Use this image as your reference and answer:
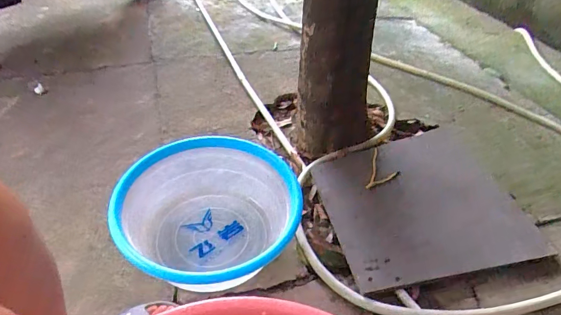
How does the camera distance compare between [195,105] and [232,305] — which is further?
[195,105]

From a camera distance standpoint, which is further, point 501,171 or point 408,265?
point 501,171

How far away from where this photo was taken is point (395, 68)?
1620mm

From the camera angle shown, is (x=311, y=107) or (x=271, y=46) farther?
(x=271, y=46)

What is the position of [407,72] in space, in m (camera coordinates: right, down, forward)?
(0.523, -0.352, 1.609)

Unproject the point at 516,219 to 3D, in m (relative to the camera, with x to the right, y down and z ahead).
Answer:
(0.581, 0.154, 0.968)

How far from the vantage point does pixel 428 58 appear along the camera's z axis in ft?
5.704

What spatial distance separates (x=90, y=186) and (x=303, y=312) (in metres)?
0.750

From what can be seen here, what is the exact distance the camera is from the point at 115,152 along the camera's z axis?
1080 mm

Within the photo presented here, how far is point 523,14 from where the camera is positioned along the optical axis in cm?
225.5

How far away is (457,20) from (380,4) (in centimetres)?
57.0

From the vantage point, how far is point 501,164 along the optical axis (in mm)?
1150

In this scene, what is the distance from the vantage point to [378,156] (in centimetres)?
104.9

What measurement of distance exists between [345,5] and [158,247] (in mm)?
666

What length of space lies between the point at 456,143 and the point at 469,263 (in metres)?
0.456

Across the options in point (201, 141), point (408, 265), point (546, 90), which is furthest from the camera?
point (546, 90)

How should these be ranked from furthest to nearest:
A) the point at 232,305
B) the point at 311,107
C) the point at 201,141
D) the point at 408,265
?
the point at 311,107
the point at 201,141
the point at 408,265
the point at 232,305

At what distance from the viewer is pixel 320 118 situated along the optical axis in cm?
107.1

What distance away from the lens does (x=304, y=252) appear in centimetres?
89.1

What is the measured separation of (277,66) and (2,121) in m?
0.925

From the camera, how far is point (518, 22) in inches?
86.91

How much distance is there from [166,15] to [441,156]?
135.1 centimetres

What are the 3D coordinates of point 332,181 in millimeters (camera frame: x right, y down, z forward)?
(139, 64, 1033)
